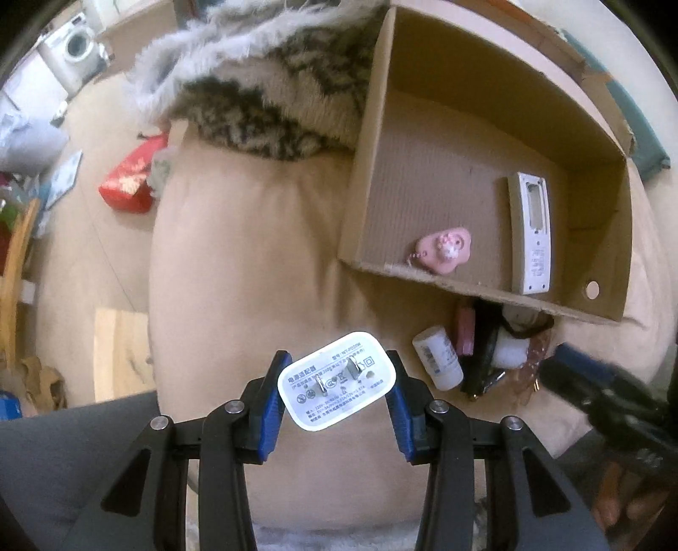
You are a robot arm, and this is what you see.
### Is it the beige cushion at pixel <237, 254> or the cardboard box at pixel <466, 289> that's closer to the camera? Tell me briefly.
Looks like the cardboard box.

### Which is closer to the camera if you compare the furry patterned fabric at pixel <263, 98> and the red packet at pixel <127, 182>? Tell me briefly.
The furry patterned fabric sits closer.

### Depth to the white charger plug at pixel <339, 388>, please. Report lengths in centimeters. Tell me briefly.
8.9 cm.

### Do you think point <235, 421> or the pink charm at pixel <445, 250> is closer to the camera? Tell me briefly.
Point <235, 421> is in front.

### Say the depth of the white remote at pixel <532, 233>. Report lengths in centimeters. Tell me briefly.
It's 19.8 cm away.

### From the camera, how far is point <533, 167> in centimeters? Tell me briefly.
Close to 20.9 cm.

